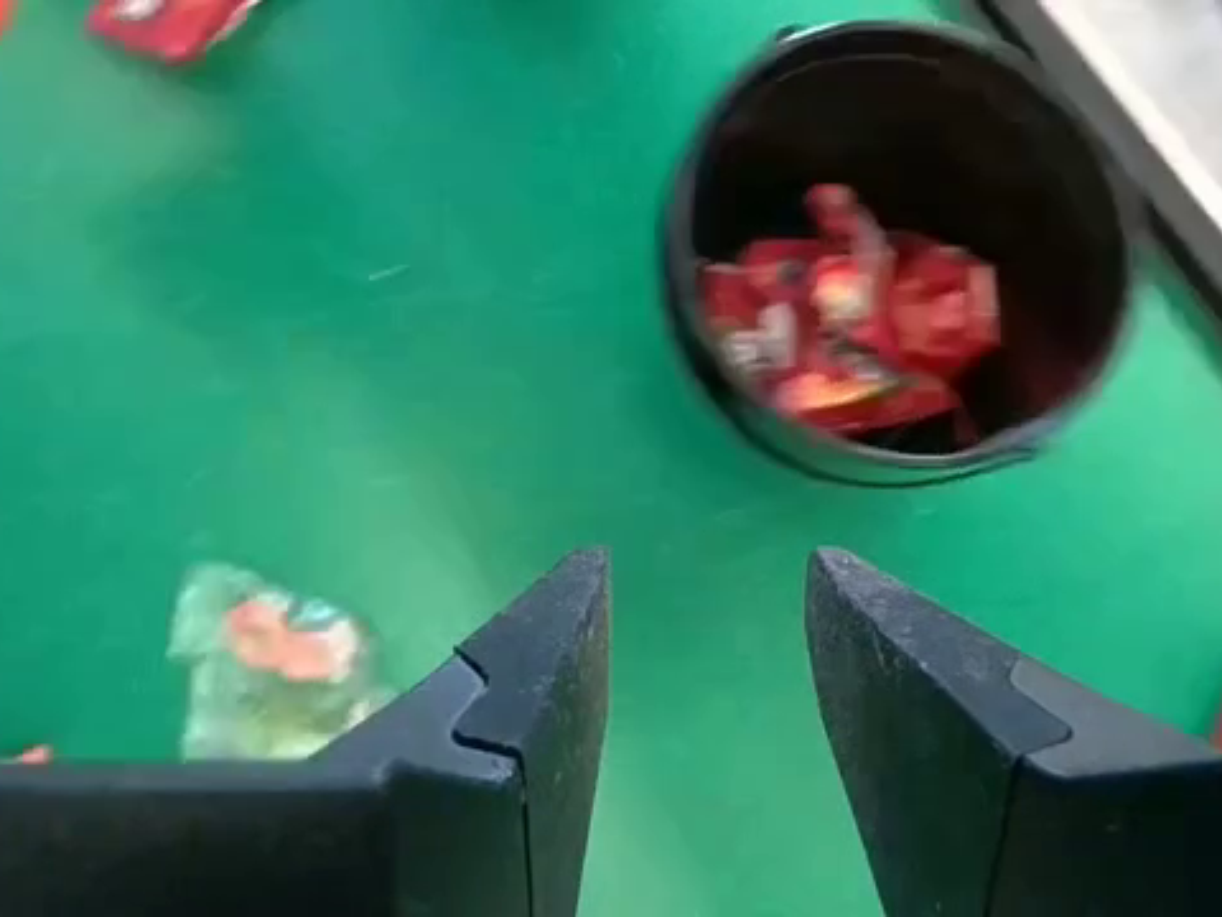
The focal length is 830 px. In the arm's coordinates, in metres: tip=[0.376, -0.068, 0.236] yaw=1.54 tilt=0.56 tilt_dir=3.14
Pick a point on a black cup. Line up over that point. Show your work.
Black cup: at (910, 243)
Spot straight below the gripper: (686, 612)
Offset right in the image ≈ 0.091 m
Offset up in the image ≈ 0.146 m
Image right, in the arm's axes = (cos(yaw), sin(yaw)) = (cos(1.54), sin(1.54)) = (0.031, 1.000)
Image up, in the arm's axes = (-sin(yaw), cos(yaw)) = (-1.000, 0.031)
Move = offset right × image right + offset up × image up = 0.091 × (0.031, 1.000) + 0.146 × (-1.000, 0.031) = (-0.143, 0.096) m
Target = tip + move = (0.376, -0.068) + (-0.143, 0.096) = (0.233, 0.028) m
Distance to move = √((-0.143)² + 0.096²) = 0.172 m
Lined up to begin with (within 0.02 m)? 0.172 ≥ 0.02, so no
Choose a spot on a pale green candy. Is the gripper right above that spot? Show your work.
Pale green candy: at (276, 648)
Spot straight below the gripper: (686, 612)
Offset right in the image ≈ -0.164 m
Offset up in the image ≈ -0.015 m
Image right, in the arm's axes = (cos(yaw), sin(yaw)) = (cos(1.54), sin(1.54)) = (0.031, 1.000)
Image up, in the arm's axes = (-sin(yaw), cos(yaw)) = (-1.000, 0.031)
Move = offset right × image right + offset up × image up = -0.164 × (0.031, 1.000) + (-0.015) × (-1.000, 0.031) = (0.010, -0.164) m
Target = tip + move = (0.376, -0.068) + (0.010, -0.164) = (0.386, -0.232) m
Distance to move = √(0.010² + (-0.164)²) = 0.164 m
Lined up (within 0.02 m)? 0.164 ≥ 0.02, so no
